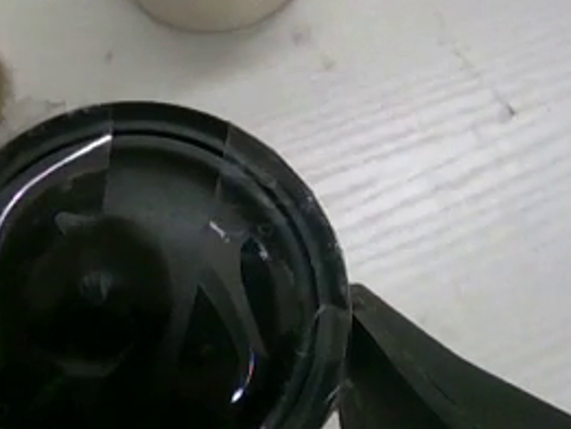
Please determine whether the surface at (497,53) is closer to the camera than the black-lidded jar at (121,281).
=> No.
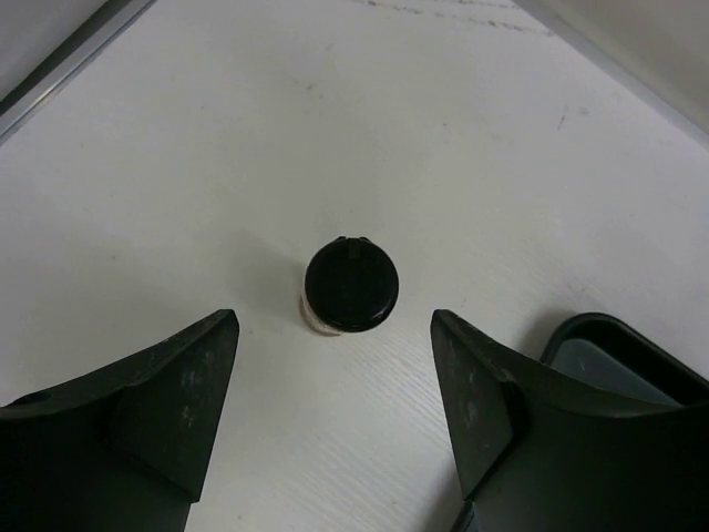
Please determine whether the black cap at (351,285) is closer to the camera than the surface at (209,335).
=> No.
